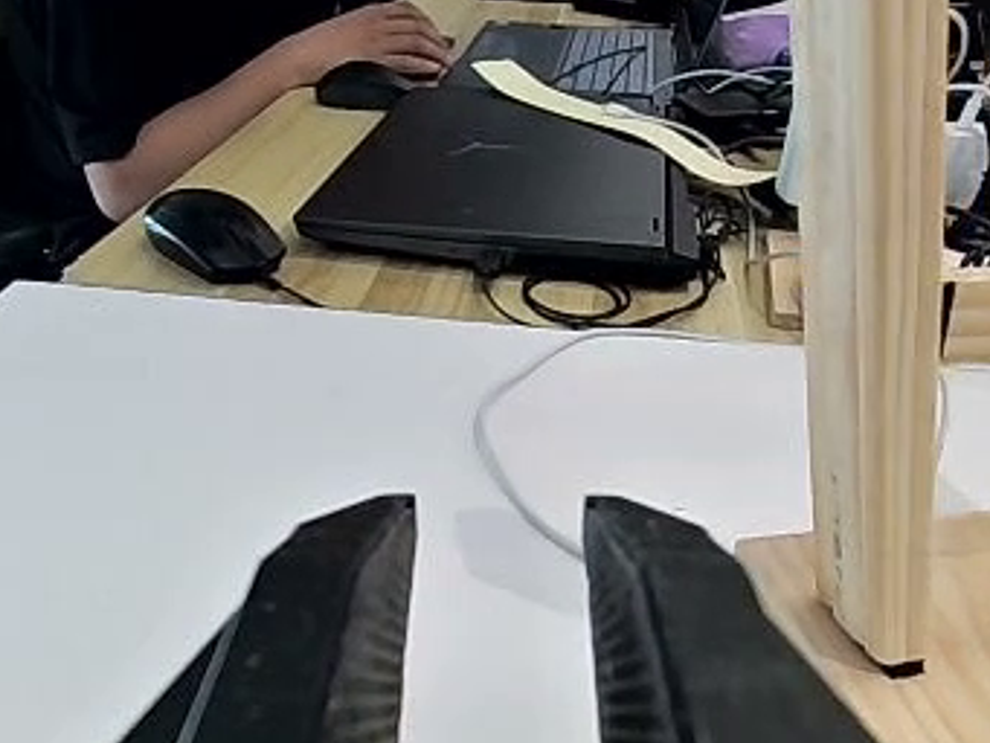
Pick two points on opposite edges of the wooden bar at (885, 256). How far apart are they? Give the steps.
Actual size ≈ 3.2 cm
Edge pixels: (802, 256), (939, 256)
Apparent size = 939 - 802 = 137 px
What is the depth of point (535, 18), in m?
1.195
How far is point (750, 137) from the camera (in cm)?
77.7
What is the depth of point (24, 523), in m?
0.358
